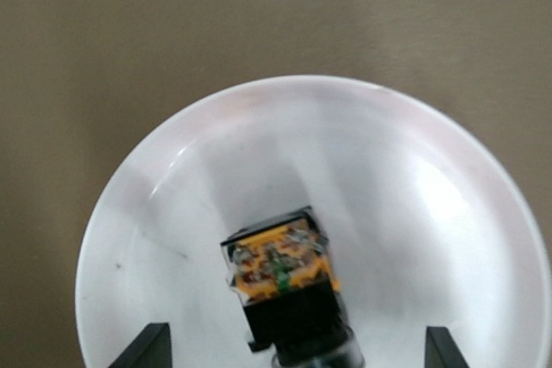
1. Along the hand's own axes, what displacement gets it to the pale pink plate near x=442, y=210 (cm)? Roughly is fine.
Right 5 cm, then up 5 cm, then forward 1 cm
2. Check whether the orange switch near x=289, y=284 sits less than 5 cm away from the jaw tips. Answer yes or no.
Yes
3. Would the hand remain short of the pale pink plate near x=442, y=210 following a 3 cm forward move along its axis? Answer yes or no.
No
